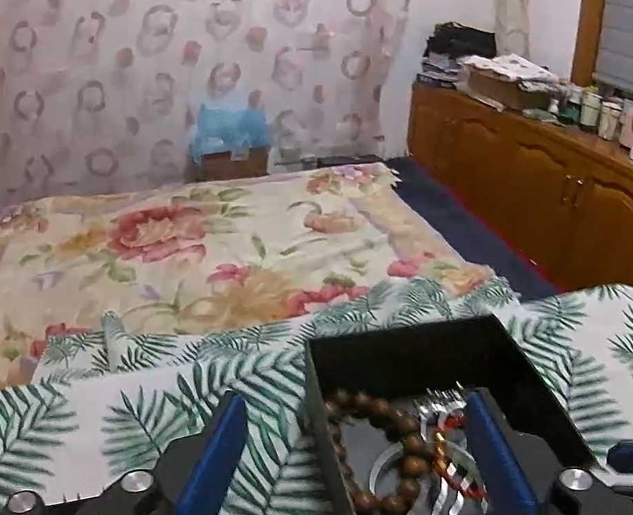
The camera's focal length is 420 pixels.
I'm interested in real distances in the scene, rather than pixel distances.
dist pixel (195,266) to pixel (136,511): 3 ft
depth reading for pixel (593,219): 4 ft
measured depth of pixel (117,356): 2 ft
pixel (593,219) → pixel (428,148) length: 3 ft
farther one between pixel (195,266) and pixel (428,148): pixel (428,148)
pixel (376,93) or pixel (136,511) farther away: pixel (376,93)
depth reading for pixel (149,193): 4 ft
